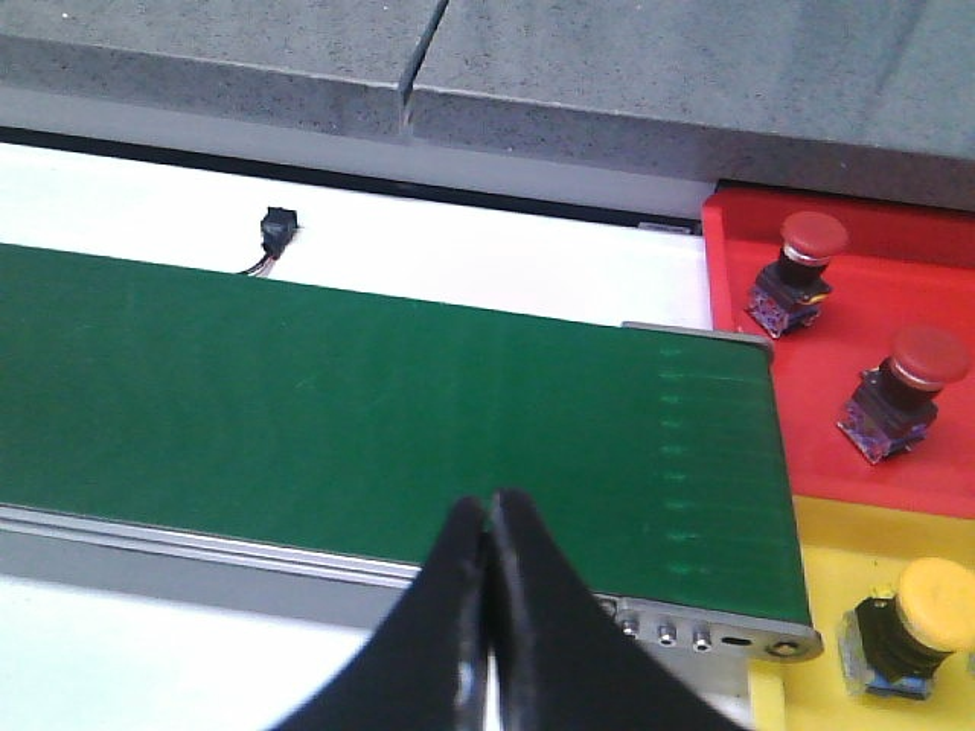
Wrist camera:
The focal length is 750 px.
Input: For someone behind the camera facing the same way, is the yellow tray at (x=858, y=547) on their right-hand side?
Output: yes
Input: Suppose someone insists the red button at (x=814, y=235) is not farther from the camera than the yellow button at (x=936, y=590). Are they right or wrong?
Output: wrong
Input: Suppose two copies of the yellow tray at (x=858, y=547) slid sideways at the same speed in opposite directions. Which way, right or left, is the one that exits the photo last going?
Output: left
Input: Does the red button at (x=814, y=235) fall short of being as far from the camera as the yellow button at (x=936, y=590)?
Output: no
